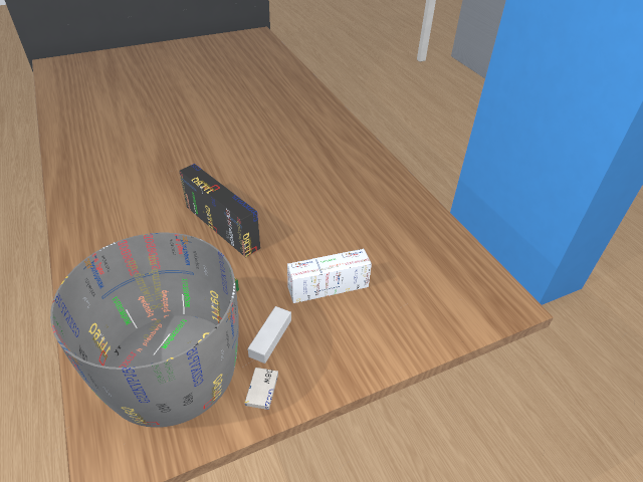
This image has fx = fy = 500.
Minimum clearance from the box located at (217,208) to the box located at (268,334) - 15 centimeters
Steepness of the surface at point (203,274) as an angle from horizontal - 86°
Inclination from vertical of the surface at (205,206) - 0°
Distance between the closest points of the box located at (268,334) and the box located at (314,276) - 3 centimeters
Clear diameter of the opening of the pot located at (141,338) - 22 centimeters
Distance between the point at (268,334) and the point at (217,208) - 27 centimeters
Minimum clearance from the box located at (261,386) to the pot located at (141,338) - 3 centimeters
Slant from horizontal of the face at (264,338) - 0°
